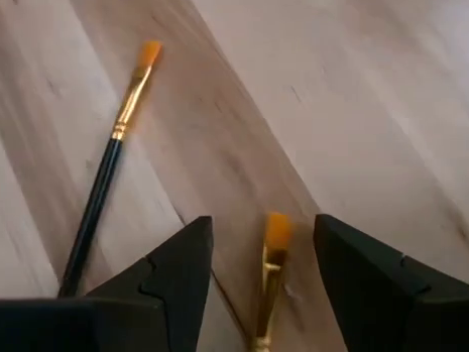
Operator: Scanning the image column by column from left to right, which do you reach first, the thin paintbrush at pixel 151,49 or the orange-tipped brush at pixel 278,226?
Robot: The thin paintbrush.
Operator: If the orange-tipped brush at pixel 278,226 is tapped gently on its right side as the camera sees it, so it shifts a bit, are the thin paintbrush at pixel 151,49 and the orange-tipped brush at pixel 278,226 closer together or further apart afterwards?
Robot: Closer together.
